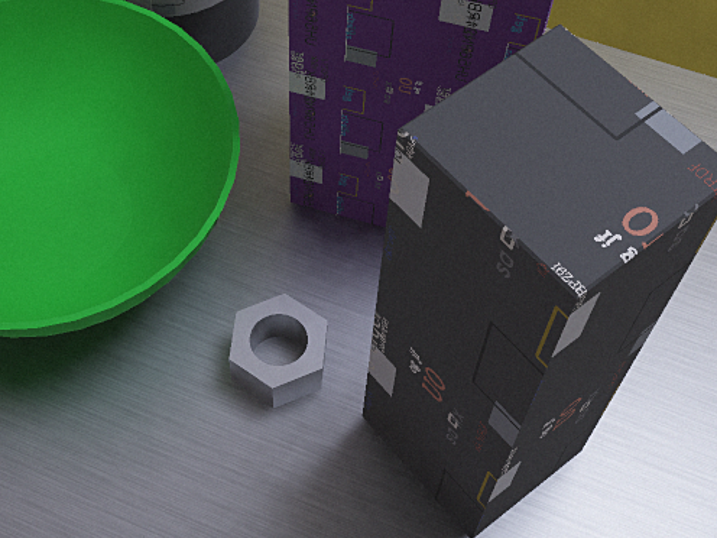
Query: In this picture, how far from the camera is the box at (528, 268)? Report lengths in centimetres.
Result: Roughly 29.1 cm.
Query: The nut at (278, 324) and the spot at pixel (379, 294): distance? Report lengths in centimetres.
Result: It comes to 10.8 cm.
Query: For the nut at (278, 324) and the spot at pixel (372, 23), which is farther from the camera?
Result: The nut at (278, 324) is further away.
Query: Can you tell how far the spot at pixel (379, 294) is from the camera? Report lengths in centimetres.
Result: Estimated at 38.1 cm.
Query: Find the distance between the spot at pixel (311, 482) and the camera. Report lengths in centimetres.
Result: Close to 45.5 cm.
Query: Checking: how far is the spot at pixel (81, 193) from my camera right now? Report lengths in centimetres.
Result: 51.7 cm.
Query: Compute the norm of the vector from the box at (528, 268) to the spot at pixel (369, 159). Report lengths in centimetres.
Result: Around 19.7 cm.
